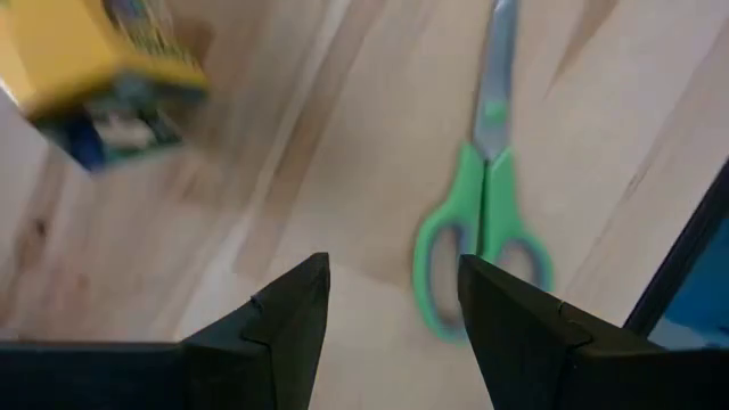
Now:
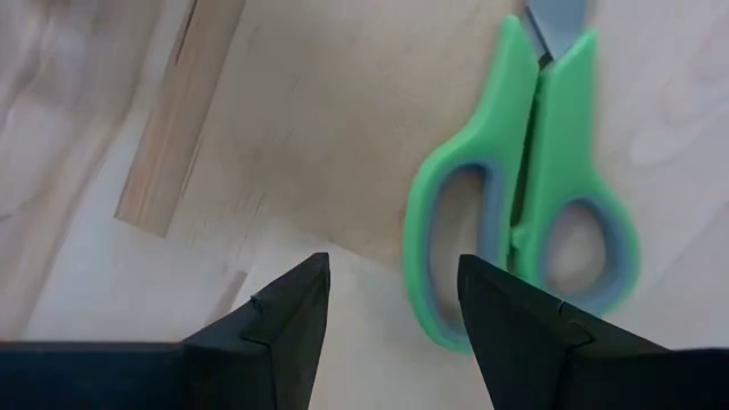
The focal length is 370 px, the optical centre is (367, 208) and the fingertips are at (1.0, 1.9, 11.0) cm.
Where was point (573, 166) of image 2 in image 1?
[509, 217]
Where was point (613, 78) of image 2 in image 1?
[527, 172]
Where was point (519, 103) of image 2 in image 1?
[475, 187]
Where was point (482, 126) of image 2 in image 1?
[455, 201]
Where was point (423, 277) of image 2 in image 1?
[429, 293]
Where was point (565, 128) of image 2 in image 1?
[502, 201]
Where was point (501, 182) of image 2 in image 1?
[470, 234]
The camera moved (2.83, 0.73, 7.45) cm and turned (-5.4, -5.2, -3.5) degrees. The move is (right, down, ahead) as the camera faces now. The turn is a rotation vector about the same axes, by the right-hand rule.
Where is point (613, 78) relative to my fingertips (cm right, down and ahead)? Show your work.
Same point in image 1: (527, 172)
Lens distortion: small
Without the rotation = (527, 172) rotated by (5.4, 5.2, 3.5) degrees = (574, 145)
Parallax in y = 145 - 78 = 67 px
Pixels from centre = 145 - 208 = -63 px
Depth = (focal length * move down - pixels from centre * move ahead) / parallax = (370 * 0.73 - (-63) * 7.45) / 67 = (270.1 - (-469.35)) / 67 = 739.45 / 67 = 11.0 cm
Right of the camera = (x - centre x) * depth / focal length = (613 - 367) * 11.0 / 370 = 7.3 cm
Down from the camera = (y - centre y) * depth / focal length = (78 - 208) * 11.0 / 370 = -3.9 cm
From the fingertips = (right, down, depth) - fingertips = (7.3, -3.9, 11.0) - (1.0, 1.9, 11.0) = (6.3, -5.8, 0.0) cm
Would the fingertips close on that exact spot? no
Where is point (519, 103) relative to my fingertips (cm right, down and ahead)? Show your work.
Same point in image 1: (475, 187)
Lens distortion: small
Without the rotation = (475, 187) rotated by (5.4, 5.2, 3.5) degrees = (516, 158)
Parallax in y = 158 - 103 = 55 px
Pixels from centre = 158 - 208 = -50 px
Depth = (focal length * move down - pixels from centre * move ahead) / parallax = (370 * 0.73 - (-50) * 7.45) / 55 = (270.1 - (-372.5)) / 55 = 642.6 / 55 = 11.7 cm
Right of the camera = (x - centre x) * depth / focal length = (519 - 367) * 11.7 / 370 = 4.8 cm
Down from the camera = (y - centre y) * depth / focal length = (103 - 208) * 11.7 / 370 = -3.3 cm
From the fingertips = (right, down, depth) - fingertips = (4.8, -3.3, 11.7) - (1.0, 1.9, 11.0) = (3.8, -5.2, 0.7) cm
Would the fingertips close on that exact spot? no
